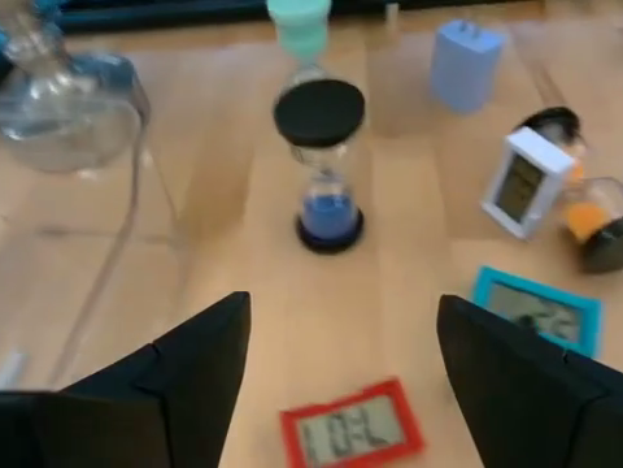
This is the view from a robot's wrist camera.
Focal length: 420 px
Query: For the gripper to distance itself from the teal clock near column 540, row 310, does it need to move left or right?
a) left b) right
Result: a
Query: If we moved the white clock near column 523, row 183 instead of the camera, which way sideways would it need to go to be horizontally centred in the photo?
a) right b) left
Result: b
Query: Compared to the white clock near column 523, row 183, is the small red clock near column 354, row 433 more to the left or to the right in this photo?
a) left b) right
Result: a
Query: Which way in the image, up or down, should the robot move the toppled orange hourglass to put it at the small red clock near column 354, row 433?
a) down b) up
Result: a
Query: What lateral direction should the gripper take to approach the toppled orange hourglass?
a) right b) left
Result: a
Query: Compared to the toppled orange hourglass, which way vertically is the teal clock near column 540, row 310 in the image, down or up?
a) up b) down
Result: b
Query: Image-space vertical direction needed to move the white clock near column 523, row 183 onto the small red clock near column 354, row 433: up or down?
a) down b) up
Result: a
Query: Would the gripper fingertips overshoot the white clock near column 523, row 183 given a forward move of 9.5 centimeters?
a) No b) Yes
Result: a
